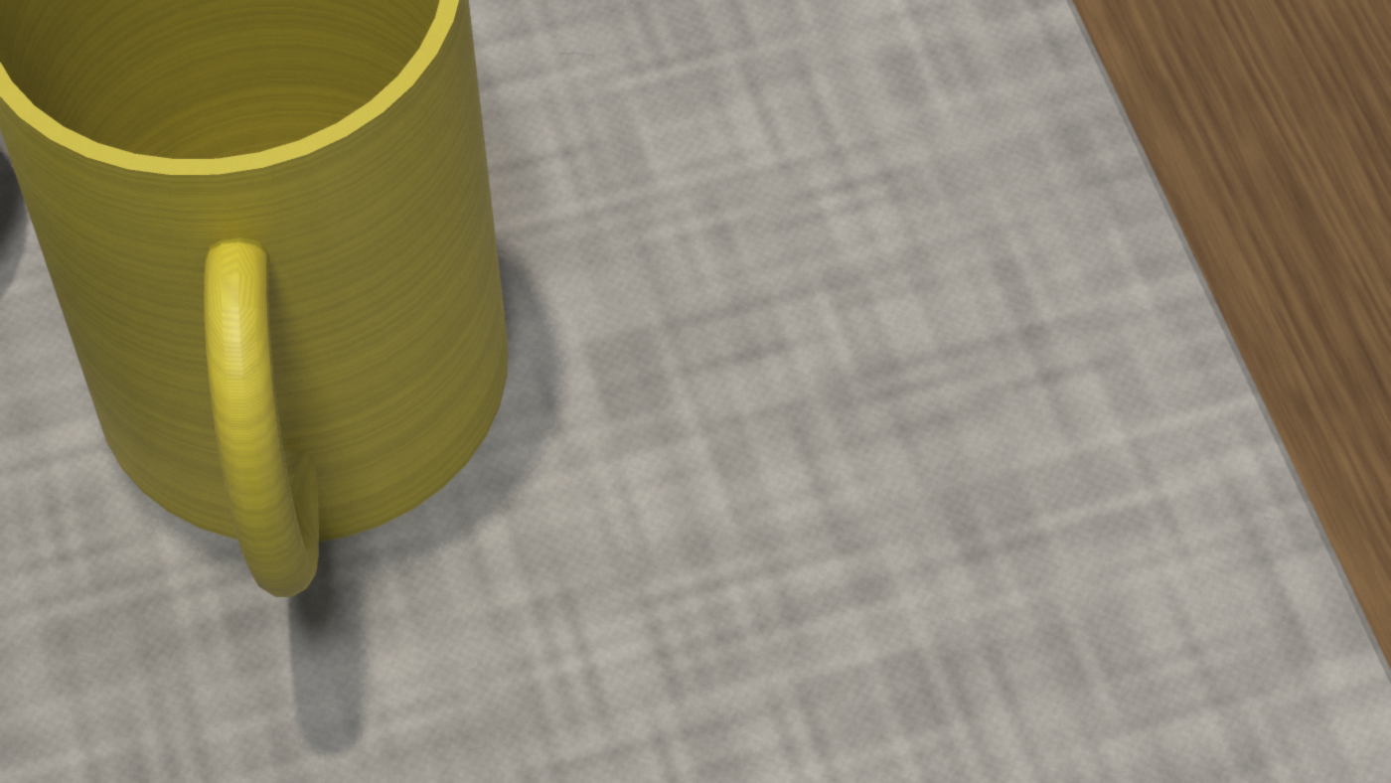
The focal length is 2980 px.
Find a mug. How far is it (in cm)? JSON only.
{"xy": [260, 238], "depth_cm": 46.7}
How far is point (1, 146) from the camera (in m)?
0.598
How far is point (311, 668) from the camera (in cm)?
53.5
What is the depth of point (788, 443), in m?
0.559
